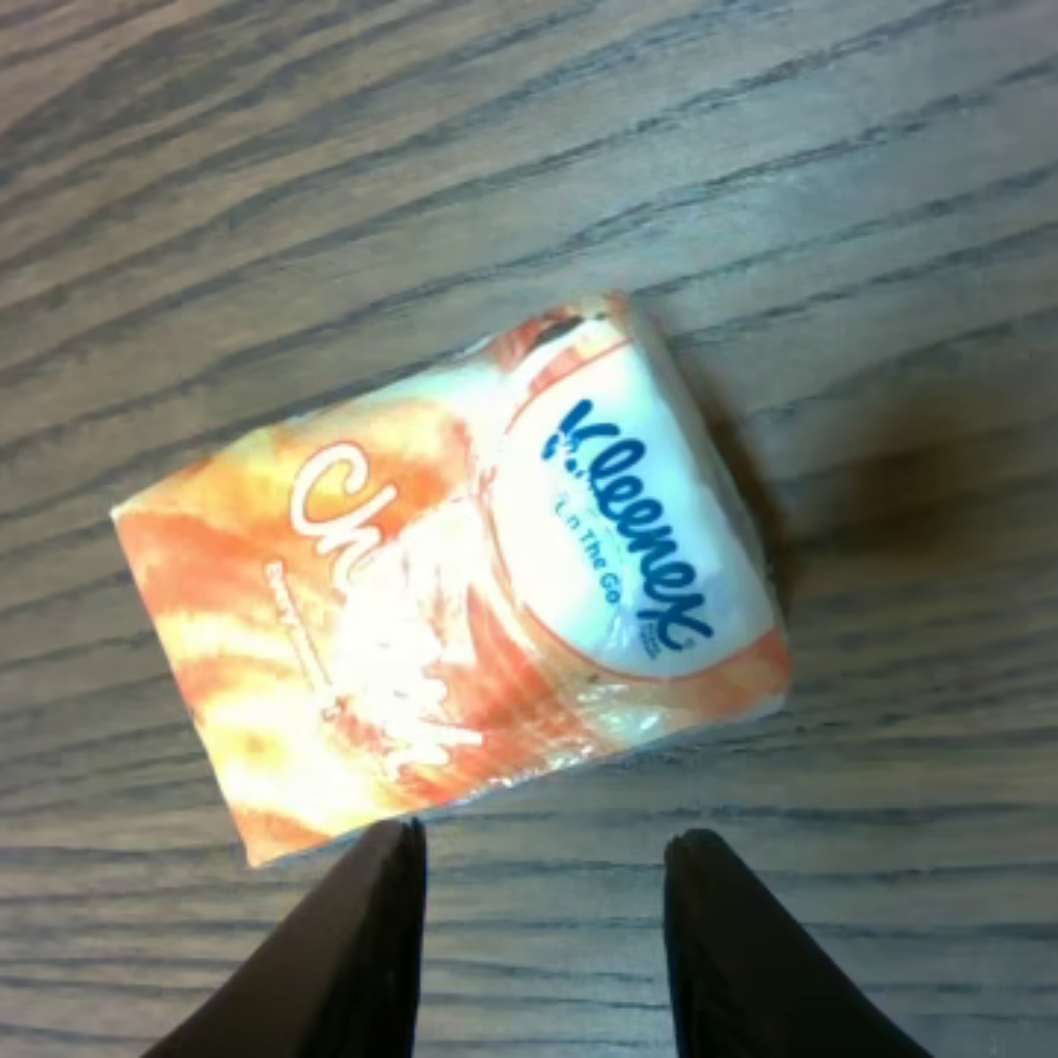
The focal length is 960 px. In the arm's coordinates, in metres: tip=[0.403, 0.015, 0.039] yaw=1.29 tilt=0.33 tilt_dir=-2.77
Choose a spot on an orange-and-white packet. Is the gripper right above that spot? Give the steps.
Orange-and-white packet: pixel (456, 598)
Spot straight below the gripper: (583, 788)
Offset right in the picture: about -0.014 m
Offset up in the picture: about 0.024 m
Picture right, in the arm's axes = (cos(yaw), sin(yaw)) = (cos(1.29), sin(1.29)) = (0.277, 0.961)
Picture up, in the arm's axes = (-sin(yaw), cos(yaw)) = (-0.961, 0.277)
Move = offset right * picture right + offset up * picture up = -0.014 * (0.277, 0.961) + 0.024 * (-0.961, 0.277) = (-0.027, -0.007) m
Goal = tip + move = (0.403, 0.015) + (-0.027, -0.007) = (0.376, 0.008) m
Length of the move = sqrt((-0.027)^2 + (-0.007)^2) = 0.028 m
Lined up (within 0.02 m)? 0.028 >= 0.02, so no
